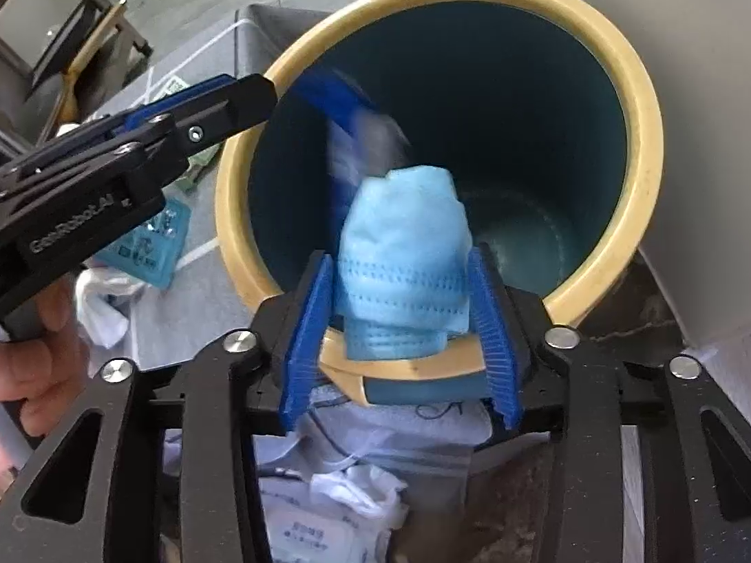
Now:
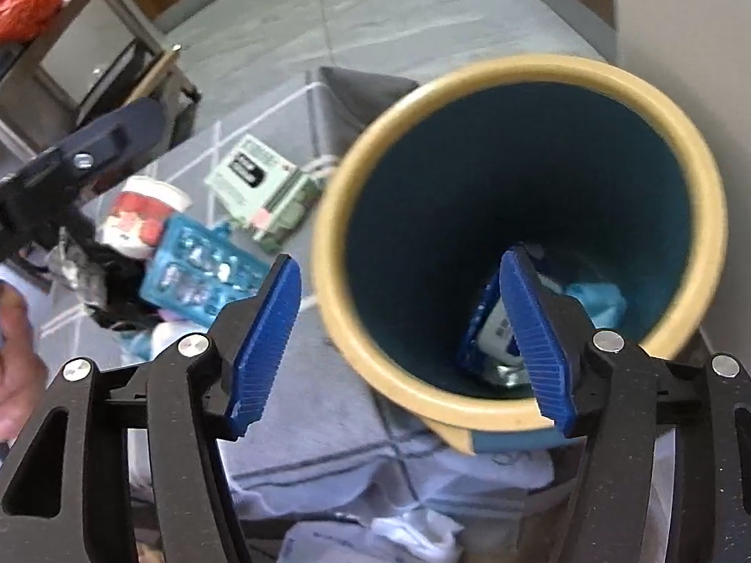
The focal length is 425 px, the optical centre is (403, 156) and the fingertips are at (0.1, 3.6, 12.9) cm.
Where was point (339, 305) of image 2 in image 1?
[239, 241]
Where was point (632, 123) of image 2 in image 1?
[565, 44]
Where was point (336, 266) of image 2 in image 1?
[240, 200]
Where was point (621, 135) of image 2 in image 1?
[552, 57]
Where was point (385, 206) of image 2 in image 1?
[298, 137]
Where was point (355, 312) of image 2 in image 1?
[254, 250]
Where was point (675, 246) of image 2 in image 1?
[609, 172]
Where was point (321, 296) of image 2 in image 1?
[224, 234]
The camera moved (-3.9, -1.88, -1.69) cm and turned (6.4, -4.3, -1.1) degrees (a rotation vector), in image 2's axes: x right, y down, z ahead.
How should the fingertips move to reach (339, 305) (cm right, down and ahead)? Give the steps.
Match in image 1: (239, 241)
Lens distortion: too large to triangulate
Estimated depth ≈ 24.1 cm
Right of the camera ≈ -3.8 cm
Down from the camera ≈ 8.9 cm
From the fingertips = (right, down, depth) - fingertips = (-3.8, 8.9, 24.1) - (0.1, 3.6, 12.9) = (-3.9, 5.3, 11.2) cm
Is that point where the fingertips would close? no
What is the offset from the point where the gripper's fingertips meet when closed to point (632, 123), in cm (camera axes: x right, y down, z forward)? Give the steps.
Match in image 1: (565, 44)
Lens distortion: too large to triangulate
Estimated depth ≈ 26.1 cm
Right of the camera ≈ 15.8 cm
Down from the camera ≈ -2.3 cm
From the fingertips = (right, down, depth) - fingertips = (15.8, -2.3, 26.1) - (0.1, 3.6, 12.9) = (15.7, -5.9, 13.2) cm
Is that point where the fingertips would close? no
